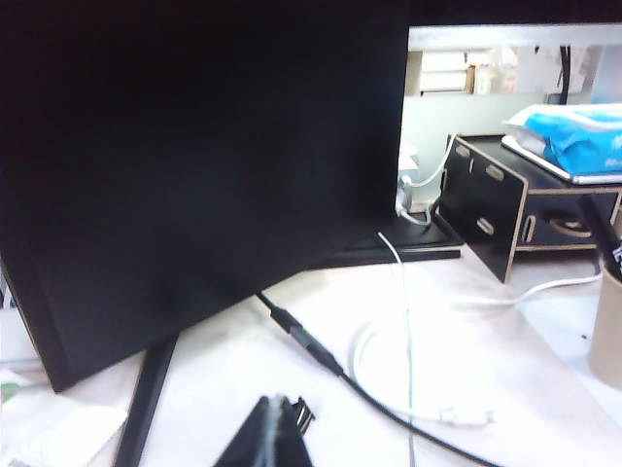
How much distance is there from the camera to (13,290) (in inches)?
10.29

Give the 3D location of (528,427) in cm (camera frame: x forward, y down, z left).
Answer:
(32.1, 14.0, -15.1)

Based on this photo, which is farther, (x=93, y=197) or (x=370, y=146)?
(x=370, y=146)

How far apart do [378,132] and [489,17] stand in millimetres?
155

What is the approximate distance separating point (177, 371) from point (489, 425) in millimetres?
252

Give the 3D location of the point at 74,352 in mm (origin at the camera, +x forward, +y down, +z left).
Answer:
(299, 80, 165)

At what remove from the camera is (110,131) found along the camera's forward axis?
26.4 centimetres

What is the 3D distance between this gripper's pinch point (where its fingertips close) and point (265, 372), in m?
0.29

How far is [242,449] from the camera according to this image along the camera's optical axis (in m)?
0.08

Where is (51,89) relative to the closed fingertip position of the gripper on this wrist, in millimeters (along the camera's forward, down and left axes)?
(142, -116, 133)

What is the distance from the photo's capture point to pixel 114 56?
25.2 centimetres

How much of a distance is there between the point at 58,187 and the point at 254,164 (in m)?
0.14

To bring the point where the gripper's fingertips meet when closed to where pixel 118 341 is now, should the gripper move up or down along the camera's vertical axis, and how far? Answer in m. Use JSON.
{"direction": "down", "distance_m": 0.039}

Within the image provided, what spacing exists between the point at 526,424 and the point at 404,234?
310mm

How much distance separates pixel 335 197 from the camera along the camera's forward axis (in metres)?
0.43

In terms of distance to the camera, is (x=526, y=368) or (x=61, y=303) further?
(x=526, y=368)

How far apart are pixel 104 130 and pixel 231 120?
0.09 metres

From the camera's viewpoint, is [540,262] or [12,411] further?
[540,262]

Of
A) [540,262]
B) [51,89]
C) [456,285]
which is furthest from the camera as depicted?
[540,262]

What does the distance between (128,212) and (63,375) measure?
0.12 meters

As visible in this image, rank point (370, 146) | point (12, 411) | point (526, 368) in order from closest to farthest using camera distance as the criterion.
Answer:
point (12, 411)
point (526, 368)
point (370, 146)

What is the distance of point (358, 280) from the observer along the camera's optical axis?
0.50 meters

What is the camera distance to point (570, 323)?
429mm

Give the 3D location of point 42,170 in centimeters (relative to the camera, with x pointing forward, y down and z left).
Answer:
(24.7, -3.6, 15.4)

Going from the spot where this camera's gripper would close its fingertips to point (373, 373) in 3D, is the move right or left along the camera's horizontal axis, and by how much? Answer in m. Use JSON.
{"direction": "right", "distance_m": 0.055}

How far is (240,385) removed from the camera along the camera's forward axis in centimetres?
36.2

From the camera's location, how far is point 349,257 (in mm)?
533
